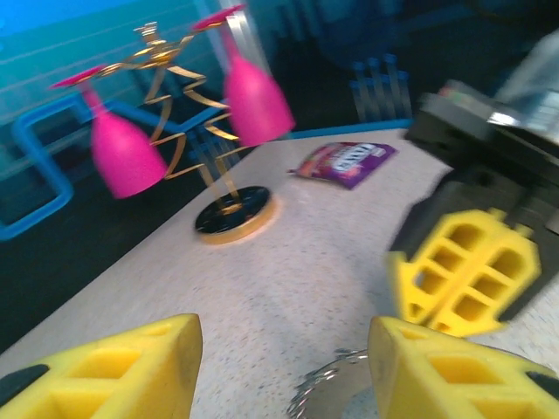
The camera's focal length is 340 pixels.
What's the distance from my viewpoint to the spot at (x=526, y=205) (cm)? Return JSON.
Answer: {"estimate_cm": 12.5}
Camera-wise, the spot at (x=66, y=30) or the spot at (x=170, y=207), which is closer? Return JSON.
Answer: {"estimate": "spot at (x=66, y=30)"}
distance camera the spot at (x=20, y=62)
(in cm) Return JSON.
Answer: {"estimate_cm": 52.4}
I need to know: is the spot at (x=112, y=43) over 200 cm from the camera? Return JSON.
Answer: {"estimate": false}
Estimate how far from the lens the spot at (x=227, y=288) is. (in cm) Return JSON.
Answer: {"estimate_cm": 46.5}
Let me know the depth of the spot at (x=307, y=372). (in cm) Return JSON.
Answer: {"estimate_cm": 31.7}
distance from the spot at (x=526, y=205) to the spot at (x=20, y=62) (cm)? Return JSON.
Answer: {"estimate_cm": 67.5}
